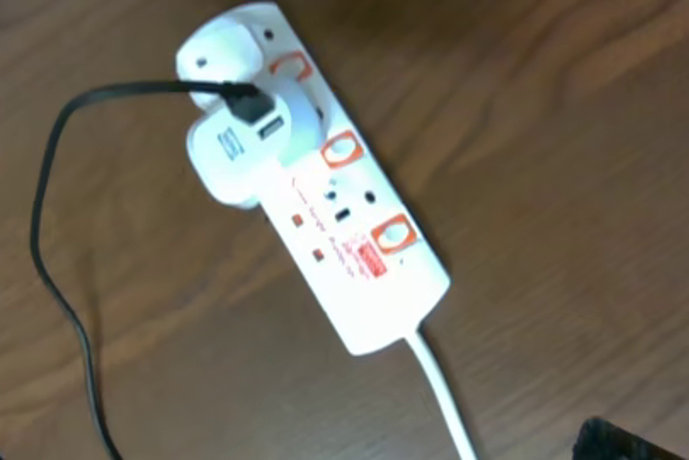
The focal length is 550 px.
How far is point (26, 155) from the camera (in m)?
0.378
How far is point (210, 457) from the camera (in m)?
0.345
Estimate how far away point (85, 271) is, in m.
0.367
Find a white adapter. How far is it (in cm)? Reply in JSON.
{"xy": [290, 162], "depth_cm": 27.9}
